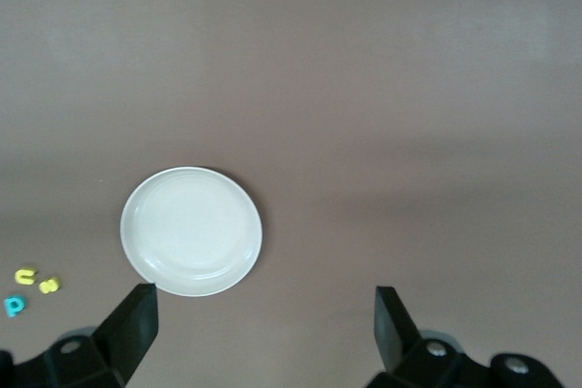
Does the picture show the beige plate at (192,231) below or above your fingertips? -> Above
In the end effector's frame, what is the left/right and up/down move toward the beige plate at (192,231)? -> 14 cm left / 9 cm down
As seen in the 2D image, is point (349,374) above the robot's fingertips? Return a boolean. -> False
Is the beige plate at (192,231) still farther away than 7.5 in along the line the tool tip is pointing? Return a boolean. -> True
